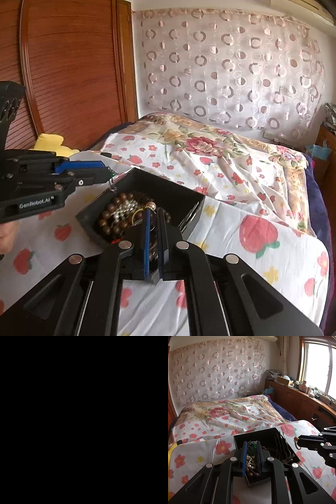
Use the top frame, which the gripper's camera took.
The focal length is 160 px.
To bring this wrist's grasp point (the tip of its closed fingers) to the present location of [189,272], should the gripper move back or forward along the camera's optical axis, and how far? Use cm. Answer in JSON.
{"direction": "back", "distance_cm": 7.3}

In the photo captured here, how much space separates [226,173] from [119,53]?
1.12 meters

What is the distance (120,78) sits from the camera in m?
1.05

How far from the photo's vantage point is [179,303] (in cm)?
13.9

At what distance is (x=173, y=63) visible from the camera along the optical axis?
5.410 feet

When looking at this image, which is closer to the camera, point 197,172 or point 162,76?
point 197,172

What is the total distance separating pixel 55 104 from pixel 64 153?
342 mm

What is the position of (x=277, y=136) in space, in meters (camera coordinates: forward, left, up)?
(1.569, -1.329, 0.394)

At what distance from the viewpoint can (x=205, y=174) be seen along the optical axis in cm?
74.2

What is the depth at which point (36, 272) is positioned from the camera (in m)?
0.14

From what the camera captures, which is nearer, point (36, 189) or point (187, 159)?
point (36, 189)

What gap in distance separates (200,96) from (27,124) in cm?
177.3

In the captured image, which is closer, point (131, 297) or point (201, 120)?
point (131, 297)

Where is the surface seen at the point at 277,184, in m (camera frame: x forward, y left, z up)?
(0.676, -0.569, -0.077)

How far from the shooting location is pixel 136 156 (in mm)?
844

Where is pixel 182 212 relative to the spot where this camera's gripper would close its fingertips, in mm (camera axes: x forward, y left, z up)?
(103, -33, -24)

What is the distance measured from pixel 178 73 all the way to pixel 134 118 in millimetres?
891

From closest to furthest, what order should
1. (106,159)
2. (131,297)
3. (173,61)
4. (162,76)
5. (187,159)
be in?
(131,297)
(106,159)
(187,159)
(173,61)
(162,76)

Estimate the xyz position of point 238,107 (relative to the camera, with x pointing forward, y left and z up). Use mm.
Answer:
(1649, -840, 702)

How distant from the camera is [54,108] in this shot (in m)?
0.67

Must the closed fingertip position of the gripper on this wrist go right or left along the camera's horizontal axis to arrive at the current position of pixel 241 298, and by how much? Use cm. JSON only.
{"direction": "right", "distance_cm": 4.0}

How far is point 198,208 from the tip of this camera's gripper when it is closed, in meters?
0.08

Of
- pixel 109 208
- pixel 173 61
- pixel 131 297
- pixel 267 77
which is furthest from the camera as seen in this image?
pixel 173 61

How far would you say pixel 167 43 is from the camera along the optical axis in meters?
1.51

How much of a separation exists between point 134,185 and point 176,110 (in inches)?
75.78

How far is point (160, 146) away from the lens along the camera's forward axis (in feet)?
3.18

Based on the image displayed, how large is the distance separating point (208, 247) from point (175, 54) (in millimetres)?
2024
